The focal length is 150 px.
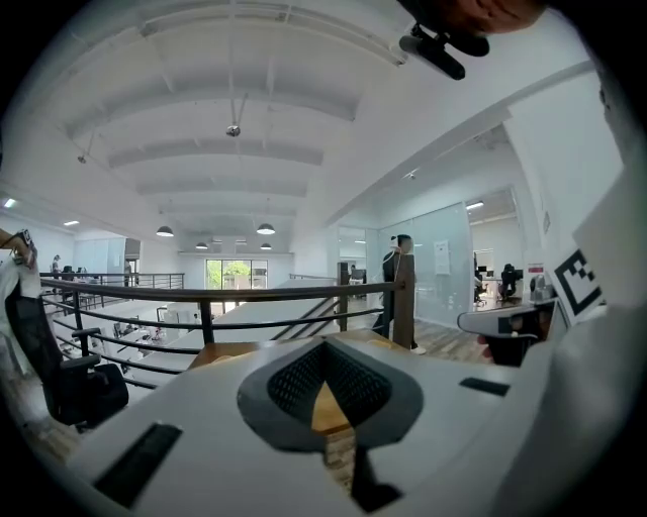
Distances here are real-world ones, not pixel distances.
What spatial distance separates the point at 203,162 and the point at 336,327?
4.935 meters

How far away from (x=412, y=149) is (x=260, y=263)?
217.02 inches

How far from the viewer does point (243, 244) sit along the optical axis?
5.601 m

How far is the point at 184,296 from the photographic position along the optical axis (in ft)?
2.421

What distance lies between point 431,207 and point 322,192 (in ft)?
8.200

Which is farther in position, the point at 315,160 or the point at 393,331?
the point at 315,160

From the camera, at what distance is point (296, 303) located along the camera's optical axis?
259.1 centimetres

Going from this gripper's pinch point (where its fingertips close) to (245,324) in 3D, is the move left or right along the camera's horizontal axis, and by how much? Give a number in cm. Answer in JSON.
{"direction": "left", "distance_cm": 52.2}

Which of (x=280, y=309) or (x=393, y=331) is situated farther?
(x=280, y=309)

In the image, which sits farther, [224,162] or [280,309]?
[224,162]

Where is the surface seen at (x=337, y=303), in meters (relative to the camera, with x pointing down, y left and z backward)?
(0.800, -0.274, -2.811)

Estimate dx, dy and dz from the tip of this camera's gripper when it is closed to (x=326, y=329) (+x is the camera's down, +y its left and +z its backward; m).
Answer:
(1.222, -0.056, -2.576)

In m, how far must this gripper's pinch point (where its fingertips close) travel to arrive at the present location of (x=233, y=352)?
0.796

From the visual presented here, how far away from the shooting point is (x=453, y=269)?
8.282 feet

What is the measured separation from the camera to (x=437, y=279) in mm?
2871

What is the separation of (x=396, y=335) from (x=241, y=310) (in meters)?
2.263

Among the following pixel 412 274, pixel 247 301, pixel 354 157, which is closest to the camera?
pixel 247 301

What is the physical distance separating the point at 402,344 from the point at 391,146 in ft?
7.019

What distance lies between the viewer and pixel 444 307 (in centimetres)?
266.4

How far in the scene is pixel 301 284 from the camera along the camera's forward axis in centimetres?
267.3

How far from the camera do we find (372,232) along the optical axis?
4554 mm

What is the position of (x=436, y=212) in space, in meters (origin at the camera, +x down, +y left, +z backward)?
(-1.079, -2.506, -2.824)

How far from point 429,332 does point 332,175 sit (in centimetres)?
372.1

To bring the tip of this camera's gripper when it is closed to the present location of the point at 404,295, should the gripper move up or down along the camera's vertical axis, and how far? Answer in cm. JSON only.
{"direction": "down", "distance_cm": 28.4}

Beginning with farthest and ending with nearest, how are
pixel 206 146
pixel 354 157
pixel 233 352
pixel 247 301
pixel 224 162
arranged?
1. pixel 224 162
2. pixel 206 146
3. pixel 354 157
4. pixel 247 301
5. pixel 233 352

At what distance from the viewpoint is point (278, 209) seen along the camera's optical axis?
18.275ft

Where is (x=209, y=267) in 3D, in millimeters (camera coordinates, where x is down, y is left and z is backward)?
(223, 4298, -5038)
